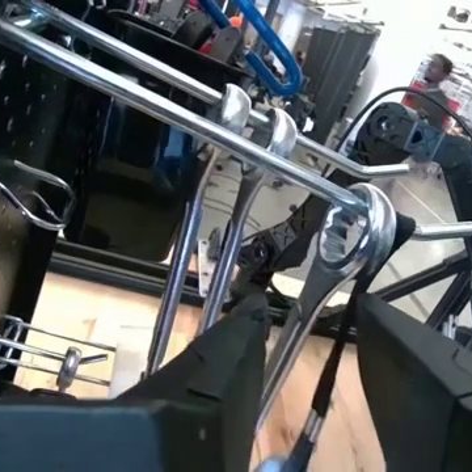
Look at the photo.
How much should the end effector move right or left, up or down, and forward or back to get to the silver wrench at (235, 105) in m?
0.021 left; 0.050 up; 0.021 forward

